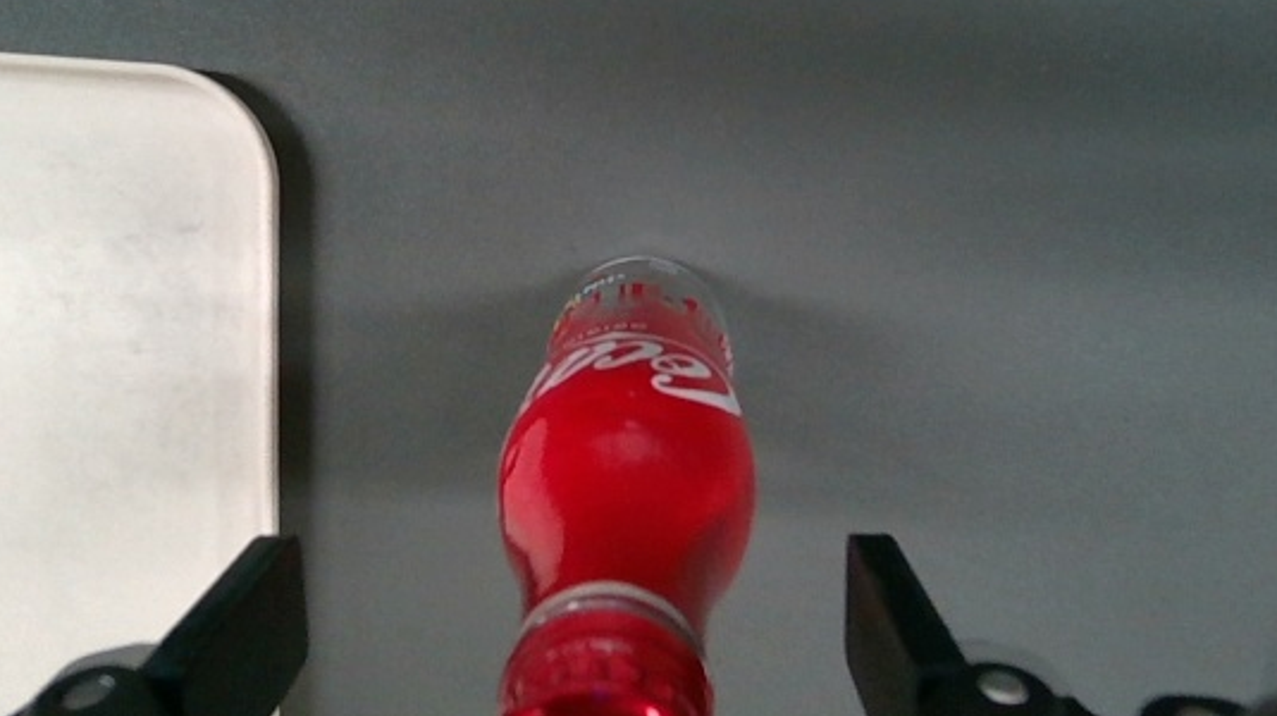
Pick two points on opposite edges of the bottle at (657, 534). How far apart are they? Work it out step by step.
Actual size ~ 4.3 cm
Opposite edges: (503, 531), (746, 537)
Apparent size = sqrt((746 - 503)**2 + (537 - 531)**2) = 243 px
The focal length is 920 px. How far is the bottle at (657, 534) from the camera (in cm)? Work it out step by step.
Distance = focal length * actual size / apparent size = 920 * 4.3 / 243 = 16.3 cm
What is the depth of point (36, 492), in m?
0.30
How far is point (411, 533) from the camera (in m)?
0.30
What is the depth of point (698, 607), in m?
0.14
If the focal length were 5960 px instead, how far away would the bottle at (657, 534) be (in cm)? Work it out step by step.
Distance = focal length * actual size / apparent size = 5960 * 4.3 / 243 = 105.5 cm
